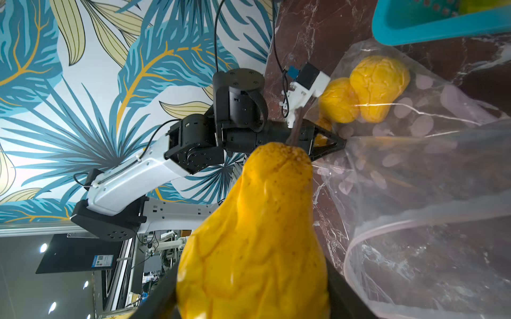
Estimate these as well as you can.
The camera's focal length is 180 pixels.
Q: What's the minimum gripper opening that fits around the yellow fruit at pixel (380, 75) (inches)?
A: 2.7 inches.
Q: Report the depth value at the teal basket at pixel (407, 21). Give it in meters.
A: 0.189 meters.
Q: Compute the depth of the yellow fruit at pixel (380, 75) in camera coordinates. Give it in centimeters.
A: 24.4 centimeters.
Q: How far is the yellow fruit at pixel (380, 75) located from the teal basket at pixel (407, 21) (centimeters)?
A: 6.3 centimeters.
